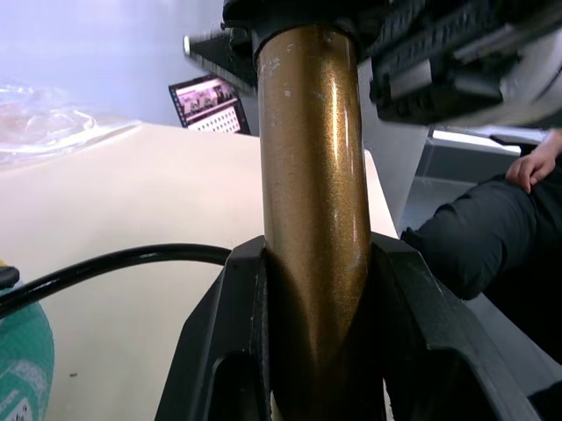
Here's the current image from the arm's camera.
the point at (242,286) camera distance:
65 mm.
depth reading for the point at (269,136):
84 mm.
the point at (340,387)/the point at (26,318) farther from lens:
The point at (26,318).
camera-to-point at (313,381) distance:
68 mm.
depth to the point at (421,269):
67 mm.
viewer distance to the point at (100,147):
465 mm.
